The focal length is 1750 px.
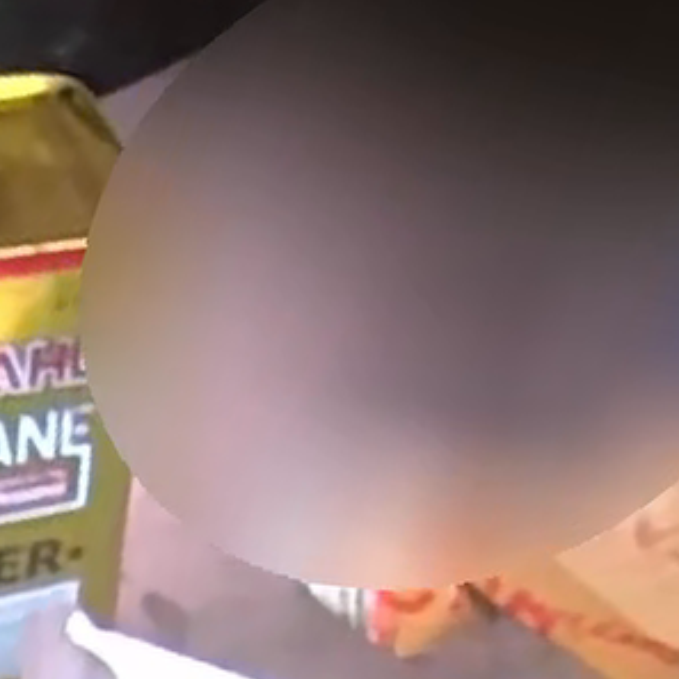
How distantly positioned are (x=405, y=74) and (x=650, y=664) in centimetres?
63.6

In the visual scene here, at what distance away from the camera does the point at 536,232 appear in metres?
1.130

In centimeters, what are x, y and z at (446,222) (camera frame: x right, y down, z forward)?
(6.9, -7.4, 114.9)

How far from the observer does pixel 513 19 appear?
102.1cm

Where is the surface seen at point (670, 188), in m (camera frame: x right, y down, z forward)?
(0.199, -0.090, 1.085)

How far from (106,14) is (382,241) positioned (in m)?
0.299

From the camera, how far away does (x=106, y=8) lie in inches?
37.50

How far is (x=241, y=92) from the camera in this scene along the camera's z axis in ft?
3.836

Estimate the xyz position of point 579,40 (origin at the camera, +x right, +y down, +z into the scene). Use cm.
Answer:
(13.4, -16.7, 101.8)

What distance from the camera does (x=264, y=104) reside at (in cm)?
116.5

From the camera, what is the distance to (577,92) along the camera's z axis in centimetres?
105.1

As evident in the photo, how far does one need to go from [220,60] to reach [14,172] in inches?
23.37

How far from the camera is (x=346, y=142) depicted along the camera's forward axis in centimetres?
114.7

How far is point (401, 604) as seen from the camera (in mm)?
547

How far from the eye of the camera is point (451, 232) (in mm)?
1152
